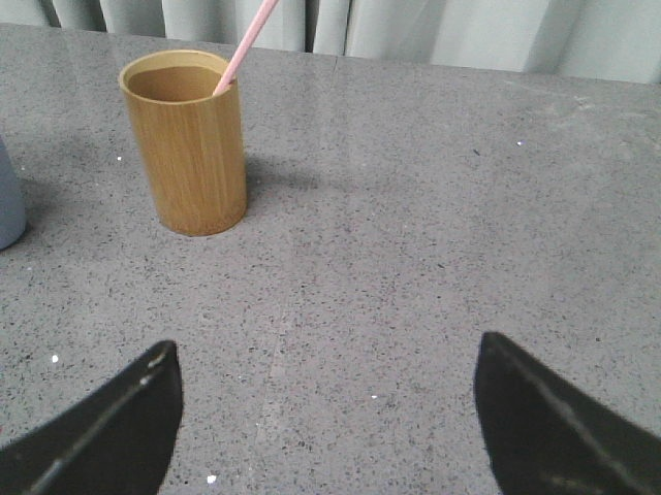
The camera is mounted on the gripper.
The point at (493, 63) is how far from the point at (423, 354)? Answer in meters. 0.474
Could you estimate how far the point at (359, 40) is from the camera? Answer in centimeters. 66.6
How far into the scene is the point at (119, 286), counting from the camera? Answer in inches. 15.5
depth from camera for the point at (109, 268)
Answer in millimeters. 405
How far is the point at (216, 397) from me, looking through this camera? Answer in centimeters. 33.4
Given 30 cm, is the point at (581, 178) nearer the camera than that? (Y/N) N.
